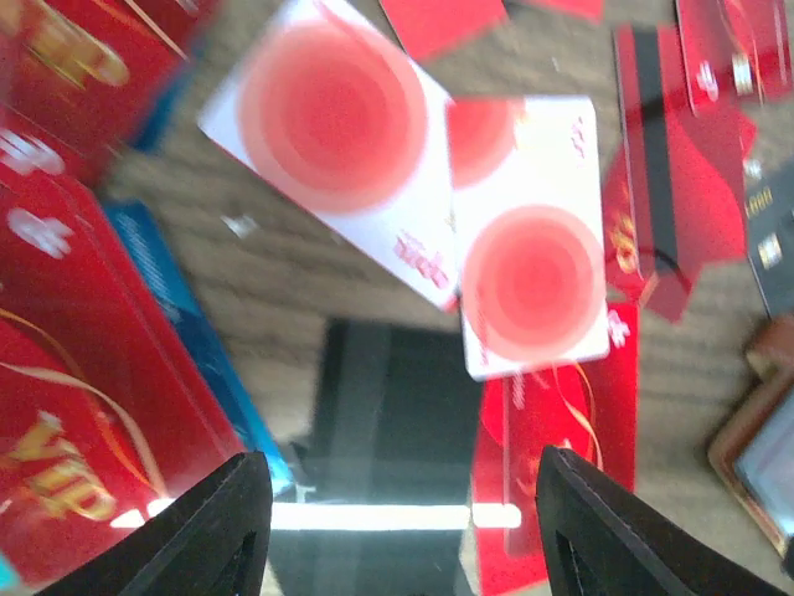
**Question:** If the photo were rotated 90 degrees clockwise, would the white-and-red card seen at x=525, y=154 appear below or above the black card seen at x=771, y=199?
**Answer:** above

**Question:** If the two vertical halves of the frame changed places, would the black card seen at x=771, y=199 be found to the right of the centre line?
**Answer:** no

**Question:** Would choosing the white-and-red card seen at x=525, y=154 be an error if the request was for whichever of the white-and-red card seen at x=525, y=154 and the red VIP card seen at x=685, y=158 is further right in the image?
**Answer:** yes

